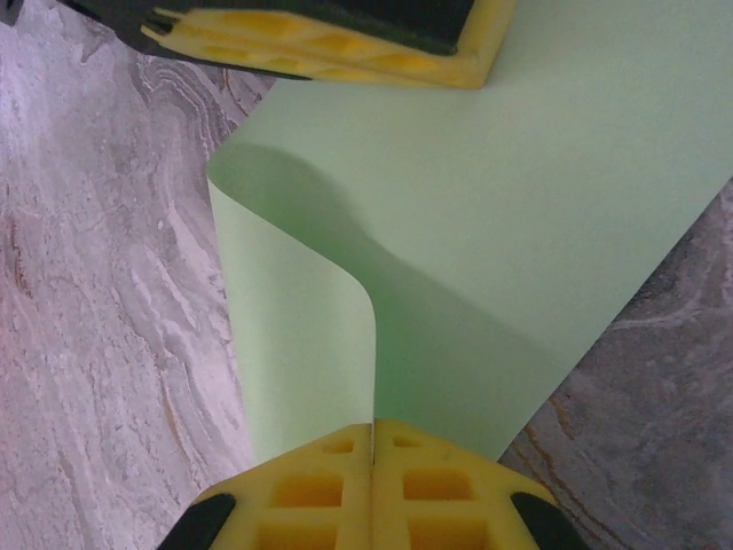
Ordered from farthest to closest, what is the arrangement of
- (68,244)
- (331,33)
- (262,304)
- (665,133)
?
(68,244) > (262,304) > (665,133) > (331,33)

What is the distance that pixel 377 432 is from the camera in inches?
3.31

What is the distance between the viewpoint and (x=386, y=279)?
10.1 cm

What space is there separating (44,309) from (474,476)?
0.168 m

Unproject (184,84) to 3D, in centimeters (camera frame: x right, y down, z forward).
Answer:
(-5.6, -5.8, 13.5)

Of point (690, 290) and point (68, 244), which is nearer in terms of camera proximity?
point (690, 290)

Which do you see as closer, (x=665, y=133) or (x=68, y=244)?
(x=665, y=133)

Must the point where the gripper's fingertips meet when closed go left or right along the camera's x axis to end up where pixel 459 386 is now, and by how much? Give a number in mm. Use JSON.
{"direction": "right", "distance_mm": 18}

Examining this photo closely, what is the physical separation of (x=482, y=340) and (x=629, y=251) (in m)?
0.032

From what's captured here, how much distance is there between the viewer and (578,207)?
0.086 metres

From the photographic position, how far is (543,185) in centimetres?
8.9

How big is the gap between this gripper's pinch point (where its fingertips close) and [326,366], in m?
0.021

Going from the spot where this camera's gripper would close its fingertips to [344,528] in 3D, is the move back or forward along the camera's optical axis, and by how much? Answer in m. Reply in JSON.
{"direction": "back", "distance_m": 0.038}

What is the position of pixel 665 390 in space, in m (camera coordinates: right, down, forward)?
(0.055, 0.021, 0.081)

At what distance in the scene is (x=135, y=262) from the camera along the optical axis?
143 mm

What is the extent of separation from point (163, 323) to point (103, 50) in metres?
0.098

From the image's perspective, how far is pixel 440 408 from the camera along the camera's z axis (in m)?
0.096

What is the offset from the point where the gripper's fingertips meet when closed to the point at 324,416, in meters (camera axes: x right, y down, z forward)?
(-0.011, -0.002, 0.013)

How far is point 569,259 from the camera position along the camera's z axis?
8.7cm

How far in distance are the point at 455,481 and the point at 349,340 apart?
4.1 cm

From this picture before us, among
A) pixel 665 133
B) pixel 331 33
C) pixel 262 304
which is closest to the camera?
pixel 331 33

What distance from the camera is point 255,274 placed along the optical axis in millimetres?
113

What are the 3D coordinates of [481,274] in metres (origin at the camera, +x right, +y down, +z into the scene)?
(0.024, 0.000, 0.093)

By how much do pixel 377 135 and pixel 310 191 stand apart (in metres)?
0.021

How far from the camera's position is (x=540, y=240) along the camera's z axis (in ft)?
0.291

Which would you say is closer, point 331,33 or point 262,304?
point 331,33

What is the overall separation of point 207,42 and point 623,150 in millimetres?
76
